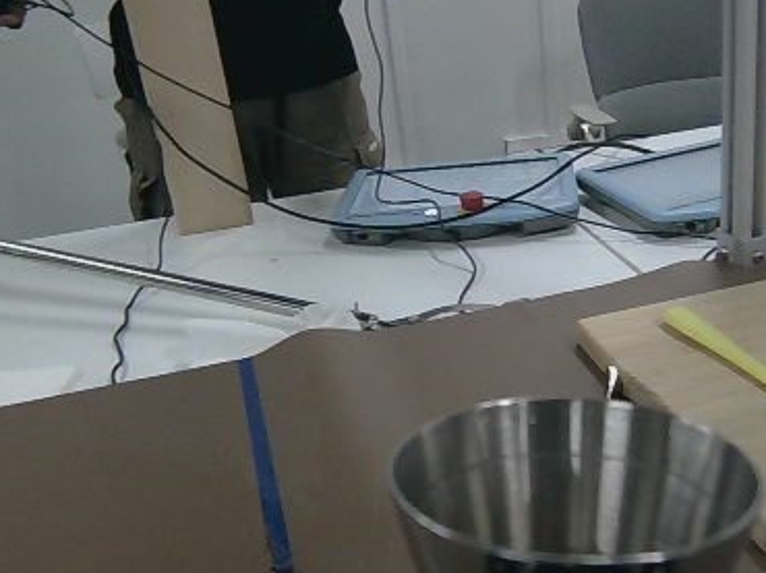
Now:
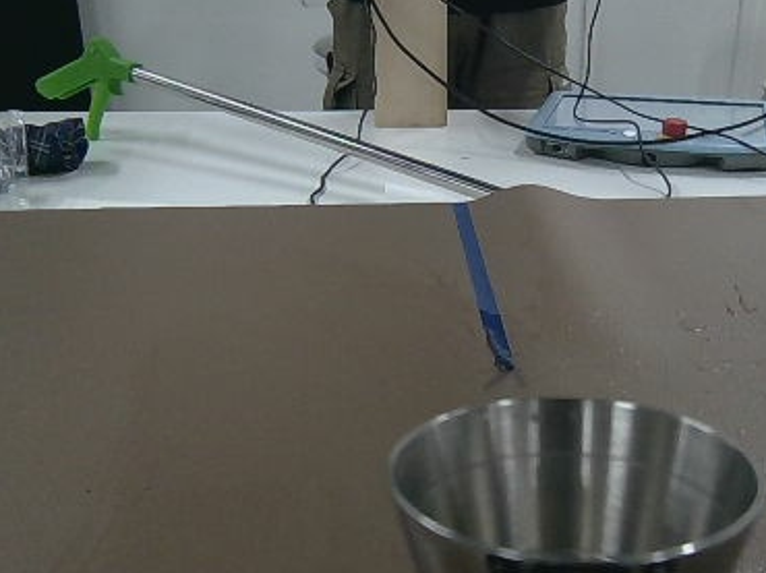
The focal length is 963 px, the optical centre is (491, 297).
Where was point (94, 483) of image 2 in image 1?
out of view
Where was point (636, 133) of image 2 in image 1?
[437, 211]
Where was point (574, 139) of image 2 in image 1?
[377, 226]
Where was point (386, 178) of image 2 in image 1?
[189, 305]
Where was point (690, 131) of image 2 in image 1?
[487, 202]
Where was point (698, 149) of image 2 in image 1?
[497, 219]
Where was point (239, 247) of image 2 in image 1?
[13, 463]
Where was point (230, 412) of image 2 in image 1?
out of view
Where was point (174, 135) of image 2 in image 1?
out of view
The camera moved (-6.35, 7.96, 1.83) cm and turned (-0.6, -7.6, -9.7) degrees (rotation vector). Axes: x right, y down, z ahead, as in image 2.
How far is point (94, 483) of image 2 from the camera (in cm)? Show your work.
Same point in image 1: out of view, so can't triangulate
Depth ≈ 36.1 cm
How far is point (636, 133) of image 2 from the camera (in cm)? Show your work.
Same point in image 1: (437, 211)
Lens distortion: small
Without the rotation = (437, 211) rotated by (0.6, 7.6, 9.7) degrees = (581, 204)
Shift in y = 204 - 133 = 71 px
Pixels from centre = 204 - 297 = -93 px
Depth = (focal length · move down - pixels from centre · move ahead) / shift = (963 · 7.96 - (-93) · 1.83) / 71 = (7665.48 - (-170.19)) / 71 = 7835.67 / 71 = 110.4 cm
